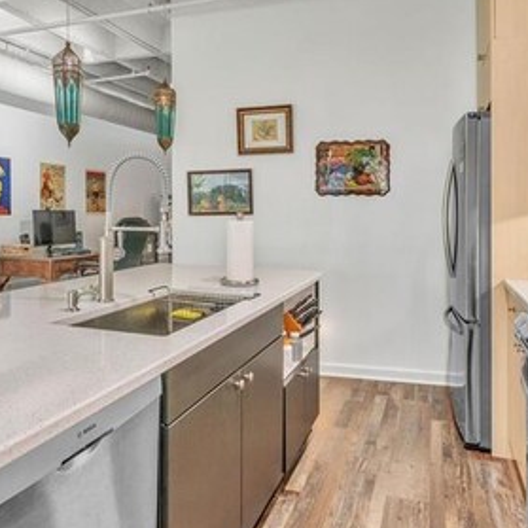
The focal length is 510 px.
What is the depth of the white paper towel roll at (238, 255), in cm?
243.4
